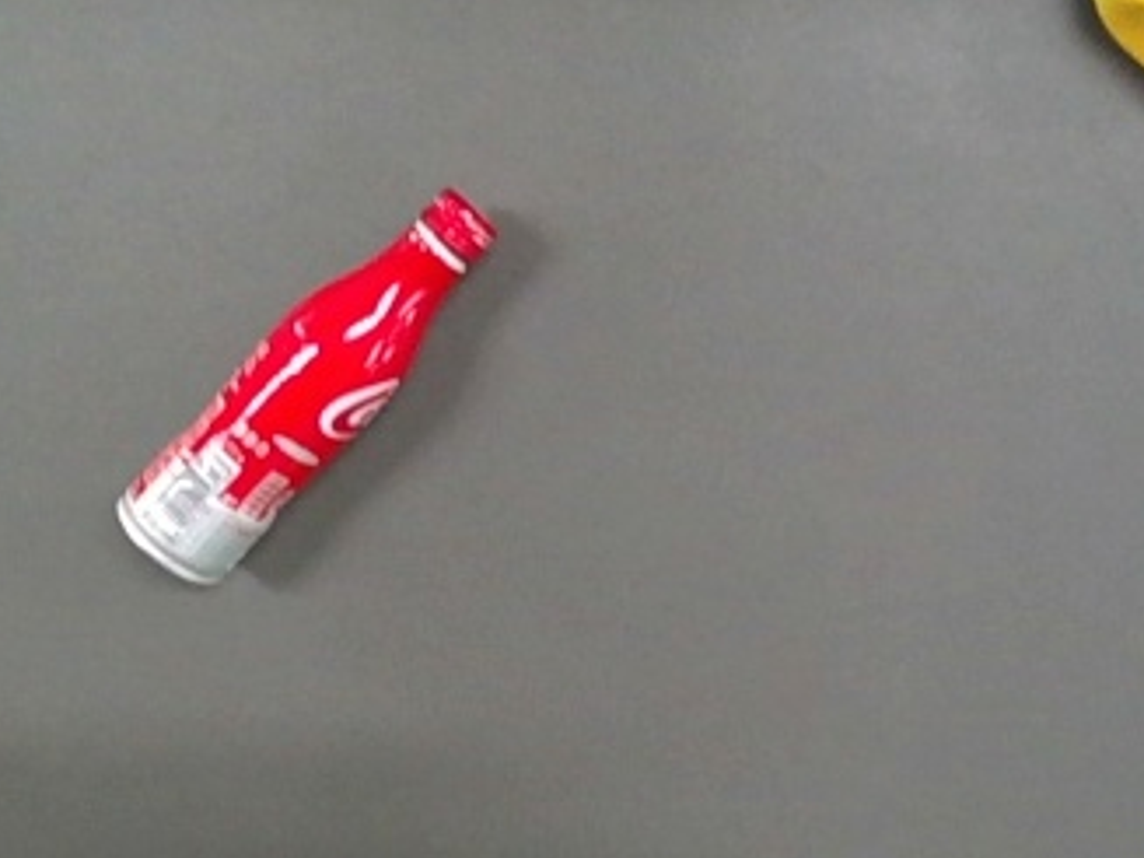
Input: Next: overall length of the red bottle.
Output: Approximately 18.9 cm.
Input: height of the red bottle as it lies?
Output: I'd say 5.2 cm.
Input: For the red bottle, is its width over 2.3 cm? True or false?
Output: True
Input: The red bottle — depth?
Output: Depth: 52.5 cm.
